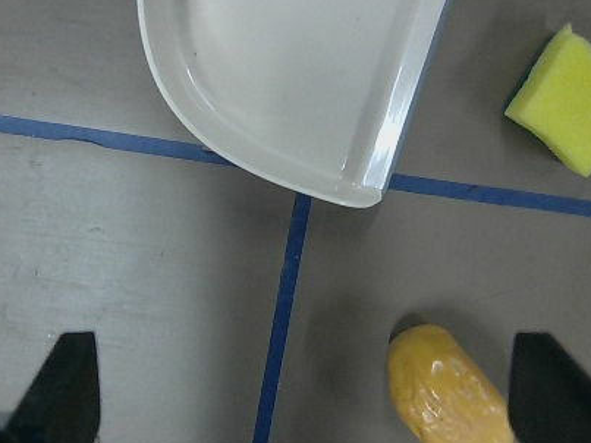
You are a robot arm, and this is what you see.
Input: i need the depth for the spot at (311, 392)
A: 3.7 in B: 37.6 in C: 8.0 in D: 17.4 in
Output: D
Input: i need the depth for the spot at (166, 225)
A: 64.2 in B: 31.9 in C: 7.9 in D: 15.9 in
Output: D
Input: i need the depth for the spot at (497, 84)
A: 15.8 in B: 30.9 in
Output: A
Input: i need the depth for the spot at (288, 320)
A: 16.8 in B: 9.0 in C: 58.4 in D: 31.3 in
Output: A
Input: i need the depth for the spot at (109, 229)
A: 6.6 in B: 4.3 in C: 15.8 in D: 10.2 in
Output: C
Input: i need the depth for the spot at (509, 307)
A: 7.7 in B: 17.3 in C: 11.5 in
Output: B
Input: Camera distance of the spot at (405, 125)?
A: 46.4 in B: 9.1 in C: 27.0 in D: 15.7 in
Output: D
Input: How long would a straight line from the spot at (497, 84) to the spot at (288, 320) be?
A: 13.2 in B: 7.4 in
Output: B
